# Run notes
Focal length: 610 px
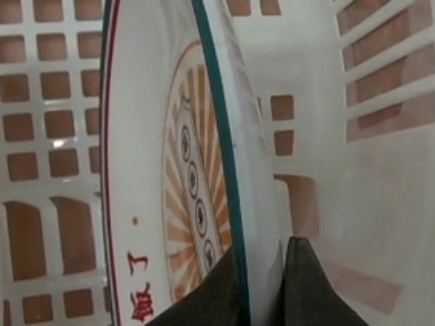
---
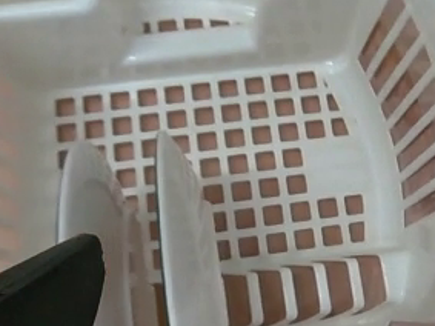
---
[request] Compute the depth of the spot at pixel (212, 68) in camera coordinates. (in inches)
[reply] 19.5in.
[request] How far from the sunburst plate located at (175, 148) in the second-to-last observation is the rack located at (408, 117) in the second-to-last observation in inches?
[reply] 4.9in.
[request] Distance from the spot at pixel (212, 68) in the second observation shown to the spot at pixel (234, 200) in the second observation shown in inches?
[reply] 4.3in.
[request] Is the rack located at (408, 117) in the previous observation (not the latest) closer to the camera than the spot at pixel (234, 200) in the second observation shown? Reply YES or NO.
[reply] YES.
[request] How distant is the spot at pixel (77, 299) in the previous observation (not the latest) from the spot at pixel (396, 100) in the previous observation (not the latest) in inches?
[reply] 8.1in.
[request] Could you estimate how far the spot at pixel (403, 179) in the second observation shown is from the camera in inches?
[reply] 17.2in.
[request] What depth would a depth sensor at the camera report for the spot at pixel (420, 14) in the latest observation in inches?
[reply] 14.3in.
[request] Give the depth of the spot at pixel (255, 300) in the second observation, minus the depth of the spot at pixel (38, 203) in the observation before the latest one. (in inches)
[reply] 2.5in.
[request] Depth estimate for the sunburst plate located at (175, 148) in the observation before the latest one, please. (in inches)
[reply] 8.3in.
